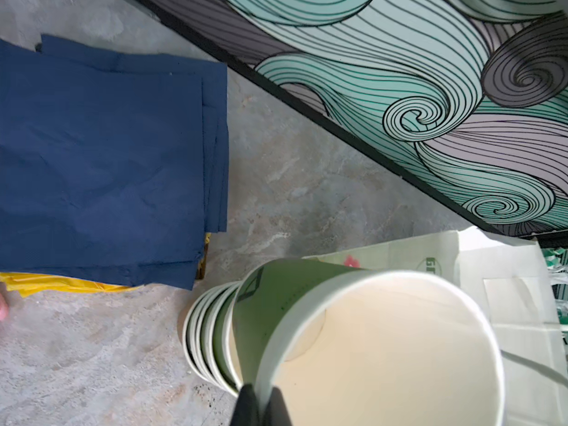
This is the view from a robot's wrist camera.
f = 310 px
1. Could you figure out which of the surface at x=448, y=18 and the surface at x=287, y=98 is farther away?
The surface at x=287, y=98
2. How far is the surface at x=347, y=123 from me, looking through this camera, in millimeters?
607 mm
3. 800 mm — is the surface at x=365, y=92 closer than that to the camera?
Yes
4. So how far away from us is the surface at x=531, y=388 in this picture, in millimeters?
283 mm
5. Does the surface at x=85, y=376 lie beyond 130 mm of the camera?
Yes
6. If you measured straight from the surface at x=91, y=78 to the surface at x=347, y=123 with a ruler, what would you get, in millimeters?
435 mm
